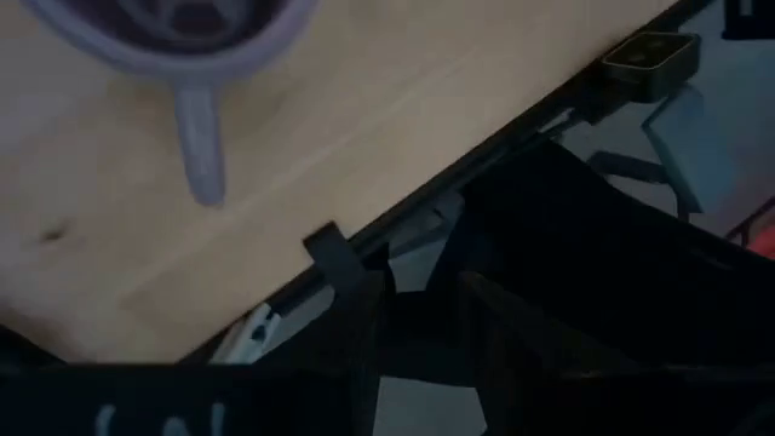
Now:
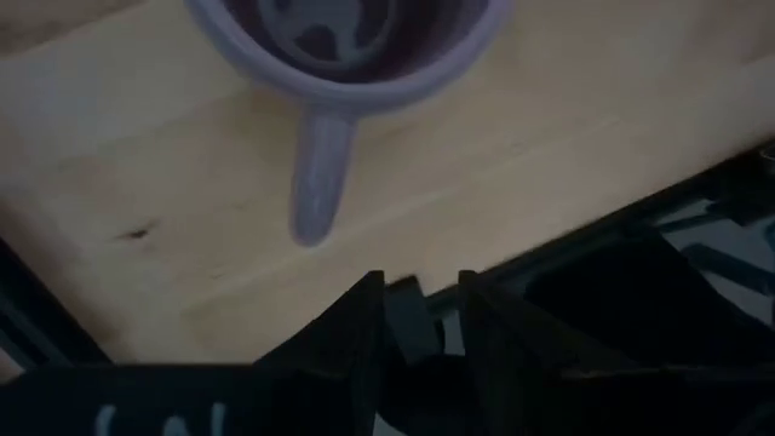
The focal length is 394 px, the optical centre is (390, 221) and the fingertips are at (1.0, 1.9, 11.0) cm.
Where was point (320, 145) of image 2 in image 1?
[190, 115]
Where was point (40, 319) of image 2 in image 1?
out of view
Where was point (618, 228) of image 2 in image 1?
[506, 143]
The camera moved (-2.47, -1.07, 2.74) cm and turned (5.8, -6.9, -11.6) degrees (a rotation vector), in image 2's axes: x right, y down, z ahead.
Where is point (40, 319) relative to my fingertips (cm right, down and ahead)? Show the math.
Same point in image 1: out of view, so can't triangulate
Depth by eye ≈ 19.7 cm
Right of the camera ≈ -17.7 cm
Down from the camera ≈ 5.0 cm
From the fingertips = (right, down, depth) − fingertips = (-17.7, 5.0, 19.7) − (1.0, 1.9, 11.0) = (-18.7, 3.1, 8.7) cm
Between the fingers? no
